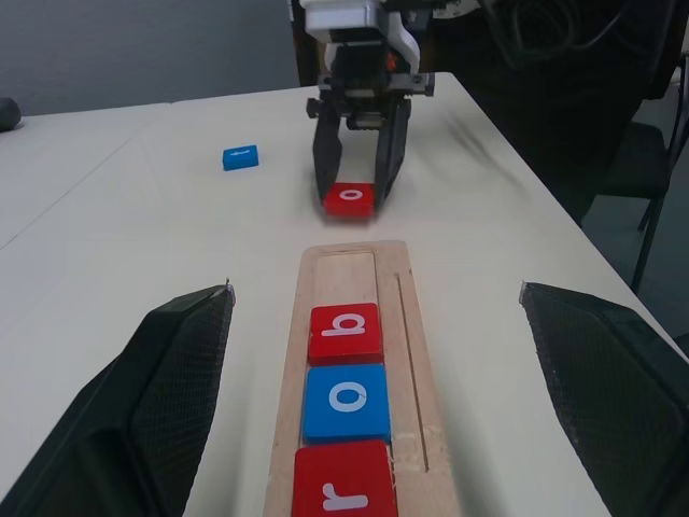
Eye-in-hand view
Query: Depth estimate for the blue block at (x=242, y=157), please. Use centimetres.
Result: ~36.5 centimetres.
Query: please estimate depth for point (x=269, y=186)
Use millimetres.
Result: ~334 millimetres.
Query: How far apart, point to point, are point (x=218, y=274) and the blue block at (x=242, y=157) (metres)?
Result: ~0.155 metres.
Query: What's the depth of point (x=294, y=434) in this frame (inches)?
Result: ~5.7 inches.
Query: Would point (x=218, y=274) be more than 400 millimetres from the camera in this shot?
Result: No.
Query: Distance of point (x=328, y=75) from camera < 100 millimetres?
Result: No.
